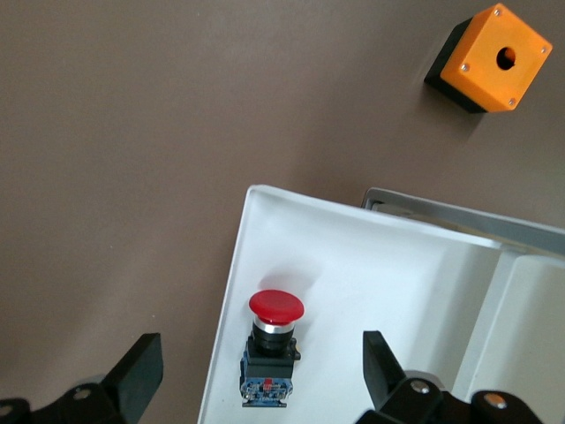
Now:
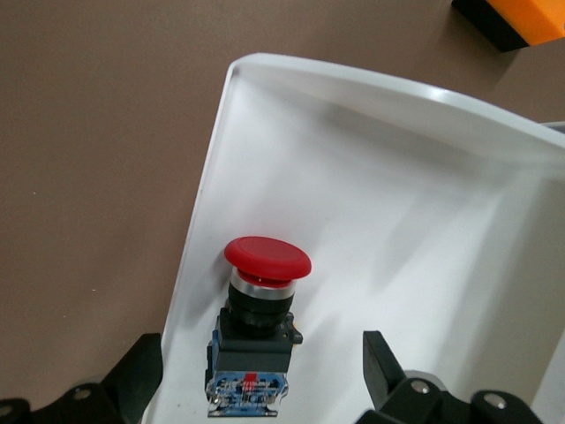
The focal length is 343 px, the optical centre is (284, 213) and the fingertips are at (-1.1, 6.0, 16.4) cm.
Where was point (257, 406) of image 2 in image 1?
[273, 400]
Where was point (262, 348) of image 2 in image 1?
[274, 363]
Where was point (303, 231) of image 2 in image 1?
[300, 284]
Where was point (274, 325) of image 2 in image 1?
[282, 348]
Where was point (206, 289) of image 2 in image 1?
[238, 324]
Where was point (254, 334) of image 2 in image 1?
[269, 354]
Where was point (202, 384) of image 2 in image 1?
[238, 386]
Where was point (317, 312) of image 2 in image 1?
[313, 336]
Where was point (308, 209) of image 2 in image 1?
[303, 270]
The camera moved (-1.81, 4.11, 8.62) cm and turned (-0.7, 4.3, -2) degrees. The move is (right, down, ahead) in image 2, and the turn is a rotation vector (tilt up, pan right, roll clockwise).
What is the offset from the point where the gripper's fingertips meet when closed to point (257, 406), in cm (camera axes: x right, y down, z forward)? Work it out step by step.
Match in image 1: (273, 400)
Lens distortion: small
Without the rotation = (273, 400) rotated by (0.7, -4.3, 2) degrees = (241, 395)
Disparity in x = 241 - 257 = -16 px
Pixels from centre = 241 - 284 = -43 px
Depth = (focal length * move right - pixels from centre * move ahead) / disparity = (343 * (-1.81) - (-43) * 8.62) / (-16) = (-620.83 - (-370.66)) / (-16) = -250.17 / (-16) = 15.6 cm
Right of the camera = (x - centre x) * depth / focal length = (257 - 284) * 15.6 / 343 = -1.2 cm
Down from the camera = (y - centre y) * depth / focal length = (406 - 213) * 15.6 / 343 = 8.8 cm
Offset = (right, down, depth) - fingertips = (-1.2, 8.8, 15.6) - (-1.1, 6.0, 16.4) = (-0.1, 2.8, -0.8) cm
Between the fingers? no
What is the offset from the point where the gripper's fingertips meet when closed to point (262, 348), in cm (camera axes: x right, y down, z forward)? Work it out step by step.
Match in image 1: (274, 363)
Lens distortion: small
Without the rotation = (274, 363) rotated by (0.7, -4.3, 2) degrees = (243, 358)
Disparity in x = 243 - 262 = -19 px
Pixels from centre = 243 - 284 = -41 px
Depth = (focal length * move right - pixels from centre * move ahead) / disparity = (343 * (-1.81) - (-41) * 8.62) / (-19) = (-620.83 - (-353.42)) / (-19) = -267.41 / (-19) = 14.1 cm
Right of the camera = (x - centre x) * depth / focal length = (262 - 284) * 14.1 / 343 = -0.9 cm
Down from the camera = (y - centre y) * depth / focal length = (348 - 213) * 14.1 / 343 = 5.5 cm
Offset = (right, down, depth) - fingertips = (-0.9, 5.5, 14.1) - (-1.1, 6.0, 16.4) = (0.2, -0.5, -2.3) cm
Between the fingers? yes
